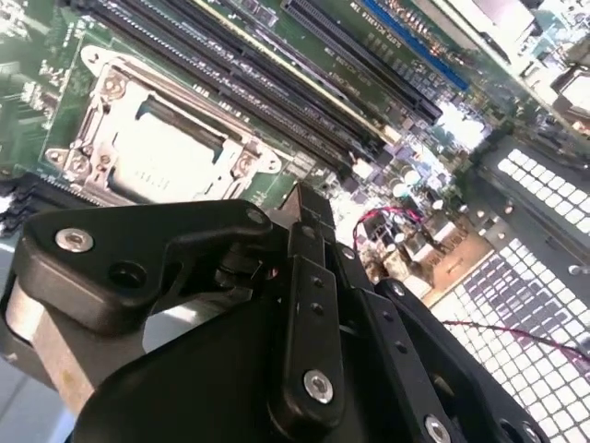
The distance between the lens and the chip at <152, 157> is 17.8 cm.
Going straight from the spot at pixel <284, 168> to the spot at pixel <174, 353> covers 14.0 cm.
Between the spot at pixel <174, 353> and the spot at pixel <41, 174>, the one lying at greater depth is the spot at pixel <41, 174>.
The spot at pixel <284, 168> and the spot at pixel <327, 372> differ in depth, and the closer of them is the spot at pixel <327, 372>.
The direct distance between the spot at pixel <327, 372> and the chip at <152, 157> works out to 14.8 cm.
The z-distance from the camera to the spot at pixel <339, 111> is 17.6 cm.
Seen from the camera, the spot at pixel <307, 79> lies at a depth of 16.8 cm.
